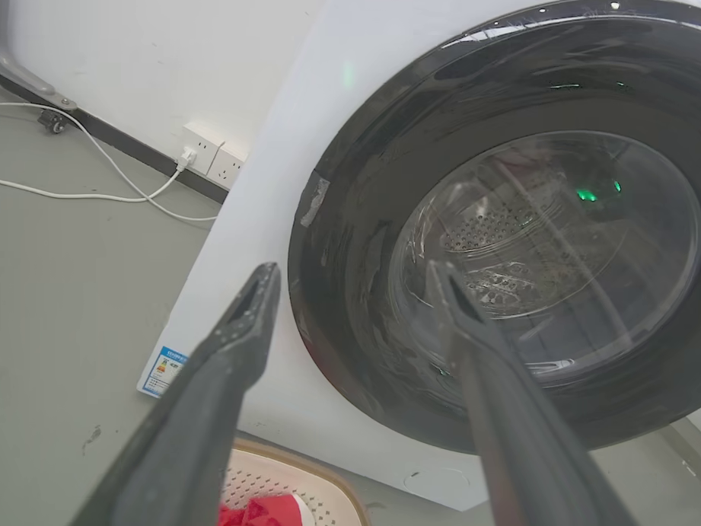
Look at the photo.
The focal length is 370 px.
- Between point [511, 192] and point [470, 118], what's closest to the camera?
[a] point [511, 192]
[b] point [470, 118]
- [b]
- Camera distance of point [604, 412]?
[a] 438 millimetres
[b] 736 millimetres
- [a]
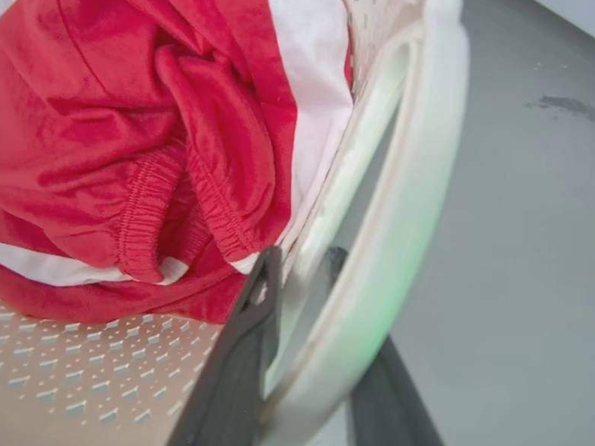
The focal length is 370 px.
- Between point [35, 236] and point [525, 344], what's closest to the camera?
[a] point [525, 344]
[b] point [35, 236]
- [b]
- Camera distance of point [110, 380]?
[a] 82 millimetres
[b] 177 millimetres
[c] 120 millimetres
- [b]
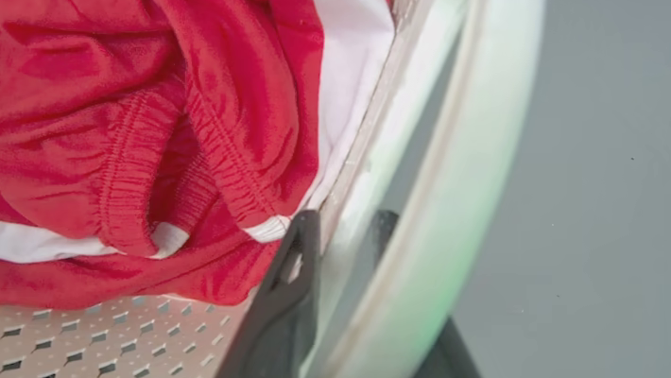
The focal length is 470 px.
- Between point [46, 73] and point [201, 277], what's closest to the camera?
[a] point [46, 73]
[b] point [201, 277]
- [a]
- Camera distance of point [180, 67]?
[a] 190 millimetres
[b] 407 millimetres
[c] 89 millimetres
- [a]
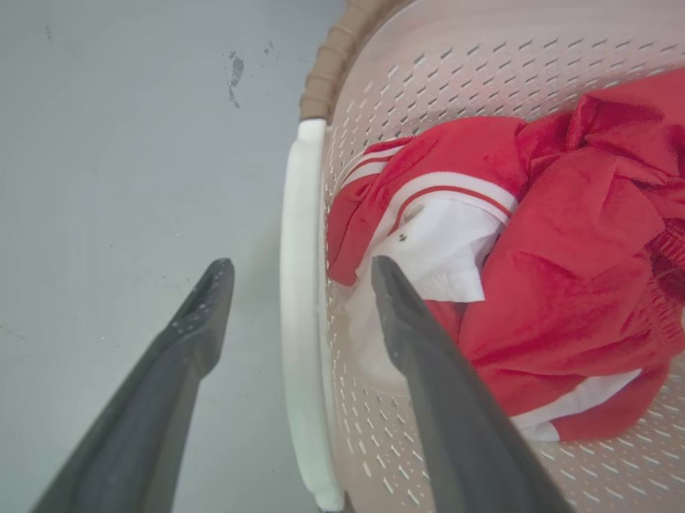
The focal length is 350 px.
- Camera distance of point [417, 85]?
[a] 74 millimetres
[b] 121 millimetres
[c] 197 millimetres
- [c]
